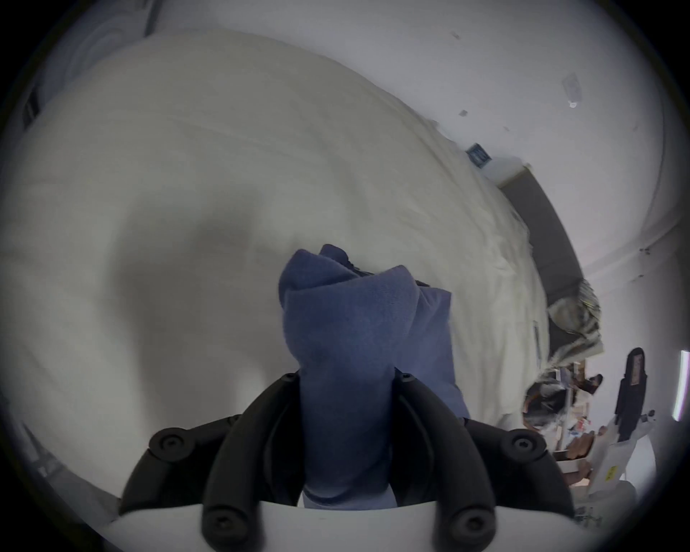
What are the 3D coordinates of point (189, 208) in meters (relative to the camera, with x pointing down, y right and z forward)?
(-0.055, -0.124, 0.127)

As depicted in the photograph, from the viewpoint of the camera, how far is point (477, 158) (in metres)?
0.970

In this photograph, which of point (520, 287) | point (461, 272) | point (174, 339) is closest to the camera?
point (174, 339)

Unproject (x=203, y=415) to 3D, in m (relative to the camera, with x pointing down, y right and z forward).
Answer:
(0.092, -0.094, 0.093)

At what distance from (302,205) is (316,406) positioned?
0.166 meters

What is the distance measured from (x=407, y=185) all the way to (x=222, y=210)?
274 millimetres

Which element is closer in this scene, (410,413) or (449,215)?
(410,413)

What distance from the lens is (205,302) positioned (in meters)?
0.119

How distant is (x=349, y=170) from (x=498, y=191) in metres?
1.272

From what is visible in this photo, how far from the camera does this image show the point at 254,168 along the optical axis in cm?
16.8

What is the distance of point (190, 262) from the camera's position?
0.393ft

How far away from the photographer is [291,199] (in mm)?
180

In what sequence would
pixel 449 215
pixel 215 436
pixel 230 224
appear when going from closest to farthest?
pixel 215 436 < pixel 230 224 < pixel 449 215

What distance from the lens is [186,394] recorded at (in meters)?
0.093

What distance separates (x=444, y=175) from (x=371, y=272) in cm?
40.7

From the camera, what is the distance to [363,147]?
0.902ft

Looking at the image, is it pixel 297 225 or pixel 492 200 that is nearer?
pixel 297 225

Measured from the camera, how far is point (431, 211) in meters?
0.317

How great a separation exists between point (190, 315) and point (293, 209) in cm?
12.4

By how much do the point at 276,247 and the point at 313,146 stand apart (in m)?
0.151

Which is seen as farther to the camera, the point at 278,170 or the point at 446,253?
the point at 446,253

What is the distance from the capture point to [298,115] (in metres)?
0.226

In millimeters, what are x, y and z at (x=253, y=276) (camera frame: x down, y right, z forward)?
(0, -68, 143)
